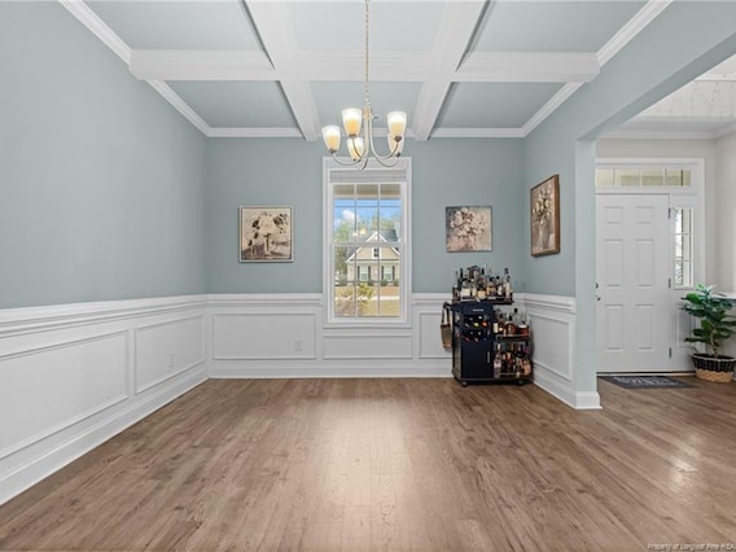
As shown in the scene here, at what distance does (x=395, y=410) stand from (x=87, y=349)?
7.72 feet

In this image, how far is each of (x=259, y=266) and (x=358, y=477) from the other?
3239mm

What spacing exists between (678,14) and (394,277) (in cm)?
350

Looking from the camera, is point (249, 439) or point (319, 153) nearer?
point (249, 439)

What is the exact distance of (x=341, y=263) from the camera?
5.38m

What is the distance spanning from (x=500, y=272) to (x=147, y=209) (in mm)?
3751

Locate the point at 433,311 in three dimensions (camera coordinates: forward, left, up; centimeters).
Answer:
(526, -77, -42)

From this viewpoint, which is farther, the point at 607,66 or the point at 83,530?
the point at 607,66

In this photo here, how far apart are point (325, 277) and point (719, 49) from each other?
391cm

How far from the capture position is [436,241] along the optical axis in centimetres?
529

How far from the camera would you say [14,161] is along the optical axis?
2.37 m

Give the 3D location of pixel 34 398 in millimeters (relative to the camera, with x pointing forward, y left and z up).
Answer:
(2483, 1825, -670)

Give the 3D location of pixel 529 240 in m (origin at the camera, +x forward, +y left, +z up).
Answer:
(5.10, -1.83, 0.40)

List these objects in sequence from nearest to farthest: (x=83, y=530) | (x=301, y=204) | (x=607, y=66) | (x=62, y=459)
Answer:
(x=83, y=530) < (x=62, y=459) < (x=607, y=66) < (x=301, y=204)

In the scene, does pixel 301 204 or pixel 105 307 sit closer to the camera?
pixel 105 307

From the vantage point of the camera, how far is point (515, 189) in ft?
17.4

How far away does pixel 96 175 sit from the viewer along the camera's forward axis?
3096mm

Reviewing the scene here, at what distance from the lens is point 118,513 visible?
7.02 ft

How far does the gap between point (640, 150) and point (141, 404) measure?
5914mm

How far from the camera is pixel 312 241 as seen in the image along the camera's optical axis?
207 inches

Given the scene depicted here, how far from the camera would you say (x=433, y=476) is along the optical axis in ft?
8.28

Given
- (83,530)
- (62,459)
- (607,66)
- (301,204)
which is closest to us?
(83,530)

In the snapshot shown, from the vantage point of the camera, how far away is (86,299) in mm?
2958
